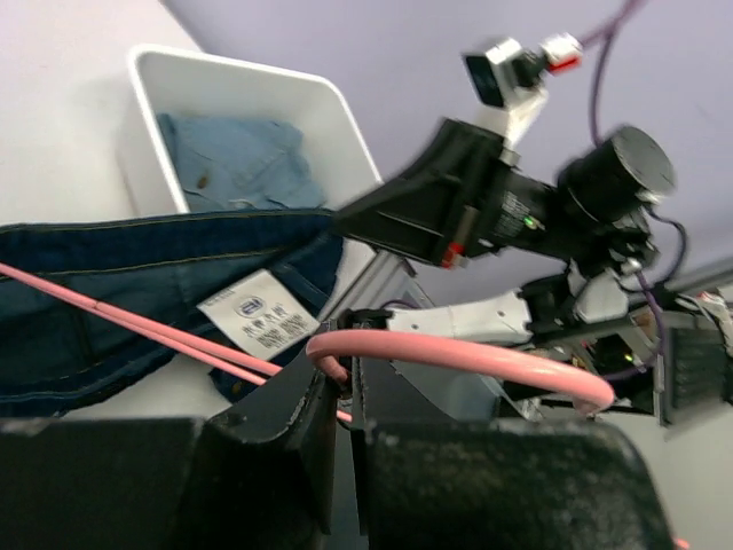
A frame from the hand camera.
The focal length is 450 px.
<question>I'd like the distance from the camera to the surface at (61, 31). Give it in millimeters. Roughly is fine.</question>
<answer>653 mm</answer>
<question>what depth is the pale blue garment at (229, 160) at
Give it in millimeters. Roughly is fine.</question>
<answer>614 mm</answer>
<question>How far off is the surface at (495, 144) from whoever took this picture, in millimeters? Roughly is fine.</question>
<answer>299 mm</answer>
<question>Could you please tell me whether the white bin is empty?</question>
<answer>No, there's fabric in it.</answer>
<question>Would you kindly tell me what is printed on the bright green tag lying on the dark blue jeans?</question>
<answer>The tag on the jeans is actually white, not bright green, and it has dark printing on it.</answer>
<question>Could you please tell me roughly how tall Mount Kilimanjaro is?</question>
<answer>About 5,895 metres.</answer>
<question>Tell me how far into the scene the surface at (131, 34) sits, measured from the camera. Give it in millimeters. Roughly is fine.</question>
<answer>734 mm</answer>
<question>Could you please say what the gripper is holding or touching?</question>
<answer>A pink, curved hanger-like rod.</answer>
